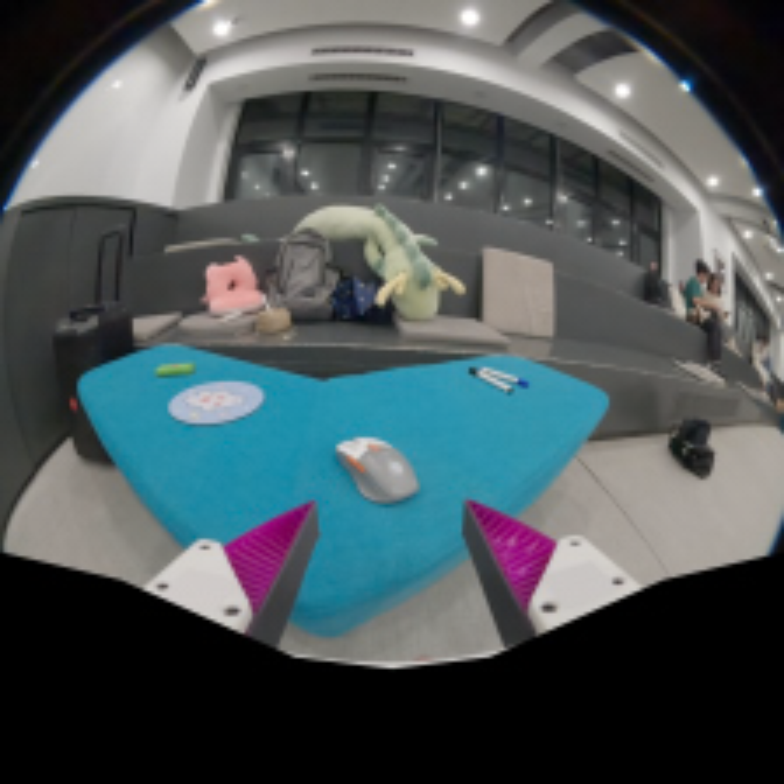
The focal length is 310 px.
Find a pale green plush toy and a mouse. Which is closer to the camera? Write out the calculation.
Pale green plush toy: pixel (372, 257), depth ~ 139.0 cm
Mouse: pixel (376, 467), depth ~ 34.0 cm
Compare the depths: 34.0 < 139.0
Answer: mouse
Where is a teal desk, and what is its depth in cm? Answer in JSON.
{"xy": [211, 474], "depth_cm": 33.3}
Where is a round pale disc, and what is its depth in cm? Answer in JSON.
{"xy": [215, 404], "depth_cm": 51.0}
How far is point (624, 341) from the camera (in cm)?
178.5
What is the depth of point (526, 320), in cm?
154.9
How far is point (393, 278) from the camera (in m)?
1.194
